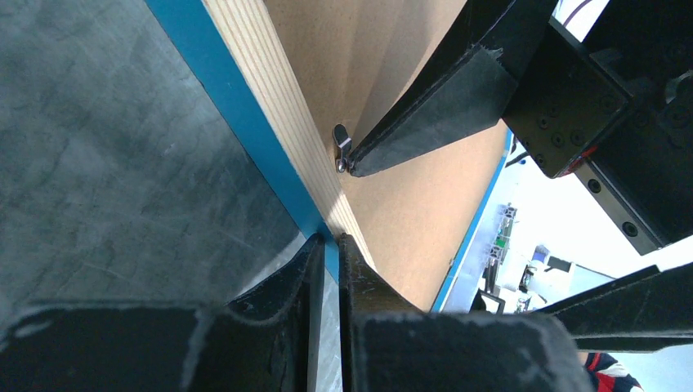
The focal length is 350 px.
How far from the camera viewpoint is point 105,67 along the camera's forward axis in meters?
0.075

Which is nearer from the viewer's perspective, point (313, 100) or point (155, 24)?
point (155, 24)

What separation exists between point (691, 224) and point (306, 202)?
13.3cm

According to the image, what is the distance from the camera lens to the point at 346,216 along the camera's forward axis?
0.145m

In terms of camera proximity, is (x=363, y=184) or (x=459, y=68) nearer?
(x=459, y=68)

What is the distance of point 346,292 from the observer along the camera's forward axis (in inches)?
3.38

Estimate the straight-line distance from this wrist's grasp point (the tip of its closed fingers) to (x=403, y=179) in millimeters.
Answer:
91

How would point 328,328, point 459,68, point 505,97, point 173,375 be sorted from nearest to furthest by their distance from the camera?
point 173,375 < point 459,68 < point 505,97 < point 328,328

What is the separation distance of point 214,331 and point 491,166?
0.497 m

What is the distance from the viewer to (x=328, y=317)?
0.202 metres

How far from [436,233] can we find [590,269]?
8.407ft

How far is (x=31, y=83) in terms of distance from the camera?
0.066m

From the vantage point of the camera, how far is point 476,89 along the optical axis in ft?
0.441

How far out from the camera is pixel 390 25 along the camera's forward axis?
15.5cm

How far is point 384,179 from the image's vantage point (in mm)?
200

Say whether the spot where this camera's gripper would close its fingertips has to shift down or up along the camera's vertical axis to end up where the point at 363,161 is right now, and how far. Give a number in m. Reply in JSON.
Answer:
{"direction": "up", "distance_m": 0.033}

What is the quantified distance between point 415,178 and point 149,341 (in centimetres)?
22.3

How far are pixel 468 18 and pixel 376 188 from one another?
9.8cm

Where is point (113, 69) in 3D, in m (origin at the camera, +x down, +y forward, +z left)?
(-0.028, 0.076, 0.051)

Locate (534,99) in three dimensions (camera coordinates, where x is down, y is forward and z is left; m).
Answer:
(-0.041, 0.144, -0.078)

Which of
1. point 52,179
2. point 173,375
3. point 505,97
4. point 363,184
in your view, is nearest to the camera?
point 173,375

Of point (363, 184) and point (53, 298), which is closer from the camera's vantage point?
point (53, 298)

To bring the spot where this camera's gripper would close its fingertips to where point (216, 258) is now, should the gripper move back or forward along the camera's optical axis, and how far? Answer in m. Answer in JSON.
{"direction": "back", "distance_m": 0.031}

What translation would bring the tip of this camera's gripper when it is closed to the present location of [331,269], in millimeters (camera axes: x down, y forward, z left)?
(15, 13, 0)

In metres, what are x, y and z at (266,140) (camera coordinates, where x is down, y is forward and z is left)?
(-0.017, 0.104, 0.023)

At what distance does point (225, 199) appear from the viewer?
11.4 centimetres

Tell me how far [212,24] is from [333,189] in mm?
70
